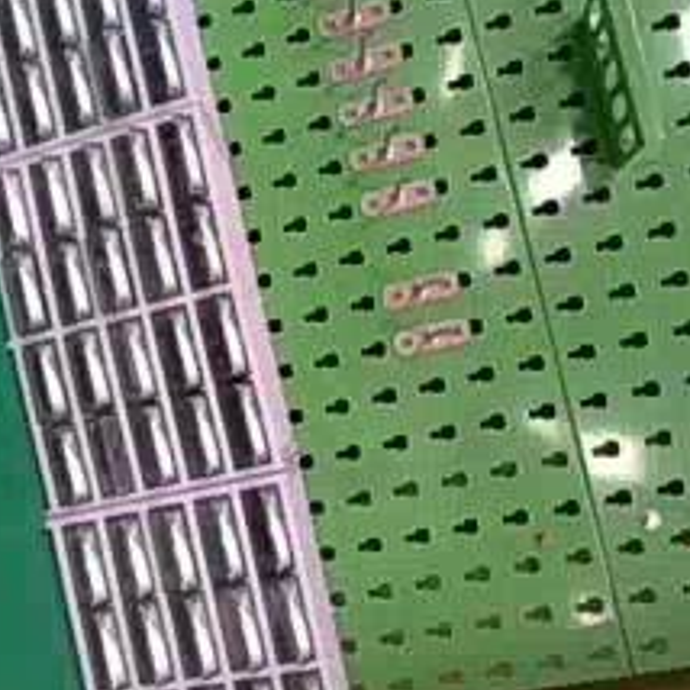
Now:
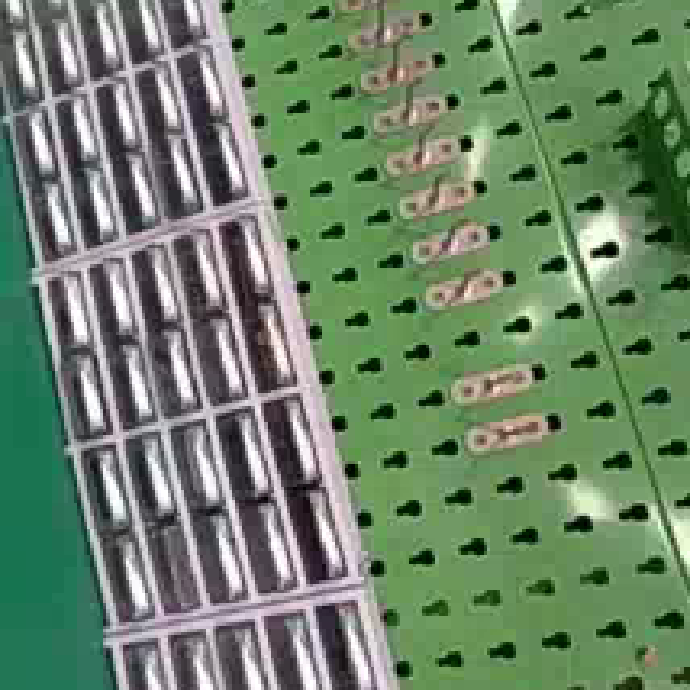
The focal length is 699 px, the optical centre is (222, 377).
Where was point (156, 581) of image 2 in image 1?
[94, 468]
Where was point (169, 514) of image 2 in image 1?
[106, 405]
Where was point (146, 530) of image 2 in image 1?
[85, 421]
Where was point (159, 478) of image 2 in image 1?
[97, 372]
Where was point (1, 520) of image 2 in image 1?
out of view
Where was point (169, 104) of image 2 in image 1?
[108, 0]
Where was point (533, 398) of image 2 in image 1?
[457, 303]
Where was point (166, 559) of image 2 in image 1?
[103, 447]
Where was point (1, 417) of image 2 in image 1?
out of view
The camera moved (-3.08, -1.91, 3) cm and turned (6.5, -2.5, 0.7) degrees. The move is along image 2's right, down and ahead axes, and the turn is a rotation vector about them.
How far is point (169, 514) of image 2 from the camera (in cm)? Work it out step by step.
In image 1: (106, 405)
Lens distortion: small
Corrected for the turn = (106, 405) rotated by (-6.5, 2.5, -0.7) degrees = (137, 486)
Disparity in x = 137 - 169 = -32 px
Pixels from centre = 137 - 222 = -85 px
Depth = (focal length · move right - pixels from centre · move ahead) / disparity = (699 · (-3.08) - (-85) · 3) / (-32) = (-2152.92 - (-255)) / (-32) = -1897.92 / (-32) = 59.3 cm
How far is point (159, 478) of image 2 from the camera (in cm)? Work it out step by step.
In image 1: (97, 372)
Lens distortion: small
Corrected for the turn = (97, 372) rotated by (-6.5, 2.5, -0.7) degrees = (128, 453)
Disparity in x = 128 - 159 = -31 px
Pixels from centre = 128 - 222 = -94 px
Depth = (focal length · move right - pixels from centre · move ahead) / disparity = (699 · (-3.08) - (-94) · 3) / (-31) = (-2152.92 - (-282)) / (-31) = -1870.92 / (-31) = 60.4 cm
